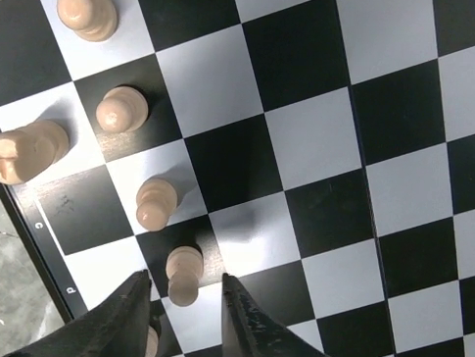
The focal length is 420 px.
The small light-tan wooden pawn appears at a camera distance of 0.165 m.
The flat black-and-silver checked board appears at a camera distance of 0.169 m.
The true width of the small light-tan wooden pawn is 0.015 m.
distance from the small light-tan wooden pawn at pixel (184,269) to the flat black-and-silver checked board at pixel (416,191) is roughly 0.098 m
